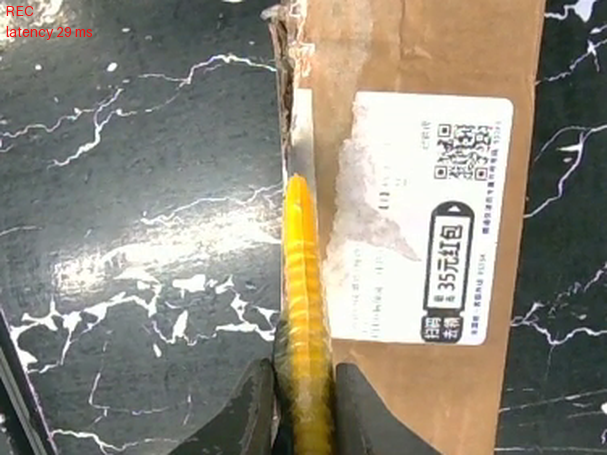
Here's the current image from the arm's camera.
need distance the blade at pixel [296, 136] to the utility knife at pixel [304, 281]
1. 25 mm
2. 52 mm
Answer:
2
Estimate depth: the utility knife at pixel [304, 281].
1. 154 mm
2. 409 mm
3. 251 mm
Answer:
1
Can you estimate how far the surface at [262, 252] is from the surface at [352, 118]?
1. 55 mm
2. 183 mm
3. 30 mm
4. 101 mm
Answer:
4
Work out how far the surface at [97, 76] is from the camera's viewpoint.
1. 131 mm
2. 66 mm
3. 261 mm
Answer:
3
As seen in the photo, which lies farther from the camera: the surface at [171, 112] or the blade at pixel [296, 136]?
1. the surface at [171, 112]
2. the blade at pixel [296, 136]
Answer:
1
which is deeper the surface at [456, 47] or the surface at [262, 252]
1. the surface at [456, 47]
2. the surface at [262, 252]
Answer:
2
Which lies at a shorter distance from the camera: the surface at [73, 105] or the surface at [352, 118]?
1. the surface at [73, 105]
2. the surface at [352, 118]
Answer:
2
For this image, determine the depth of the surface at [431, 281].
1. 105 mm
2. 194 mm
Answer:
2
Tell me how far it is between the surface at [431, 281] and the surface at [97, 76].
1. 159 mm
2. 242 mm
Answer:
1
